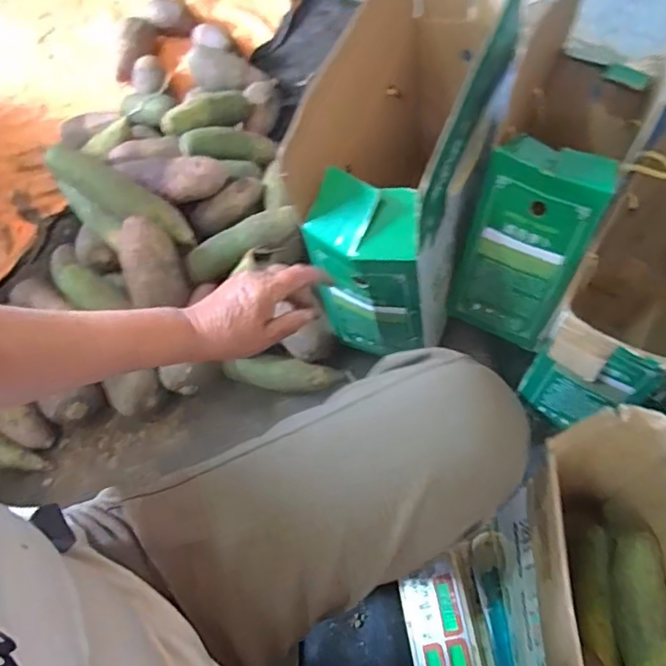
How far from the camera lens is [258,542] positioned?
37.1 centimetres

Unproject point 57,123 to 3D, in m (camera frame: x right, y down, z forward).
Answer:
(-0.508, -0.385, 1.161)

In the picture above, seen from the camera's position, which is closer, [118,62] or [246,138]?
[246,138]

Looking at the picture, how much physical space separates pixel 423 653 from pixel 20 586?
20.95 inches

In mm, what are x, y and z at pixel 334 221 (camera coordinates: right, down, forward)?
(5, -112, 594)

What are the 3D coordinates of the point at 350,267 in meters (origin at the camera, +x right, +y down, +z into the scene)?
(0.022, -0.067, 0.611)

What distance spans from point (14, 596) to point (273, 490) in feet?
0.550

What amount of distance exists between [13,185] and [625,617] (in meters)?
1.145

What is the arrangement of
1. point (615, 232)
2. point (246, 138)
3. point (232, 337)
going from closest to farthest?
point (232, 337), point (615, 232), point (246, 138)

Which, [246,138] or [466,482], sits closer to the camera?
[466,482]

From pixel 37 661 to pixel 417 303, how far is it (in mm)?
496

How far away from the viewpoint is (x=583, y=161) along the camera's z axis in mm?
606

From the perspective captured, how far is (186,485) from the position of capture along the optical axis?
0.401 metres

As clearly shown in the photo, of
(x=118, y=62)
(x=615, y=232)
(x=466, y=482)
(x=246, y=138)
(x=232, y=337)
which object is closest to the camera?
(x=466, y=482)

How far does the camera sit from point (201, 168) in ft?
2.930

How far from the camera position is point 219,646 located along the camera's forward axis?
389mm

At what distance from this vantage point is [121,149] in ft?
3.165

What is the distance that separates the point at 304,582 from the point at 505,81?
552mm

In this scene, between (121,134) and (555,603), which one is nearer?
(555,603)

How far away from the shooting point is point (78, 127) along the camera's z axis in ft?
3.517

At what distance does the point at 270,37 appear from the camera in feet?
4.178

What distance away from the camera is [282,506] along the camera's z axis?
37.6 cm

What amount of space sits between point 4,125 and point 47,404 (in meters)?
0.641
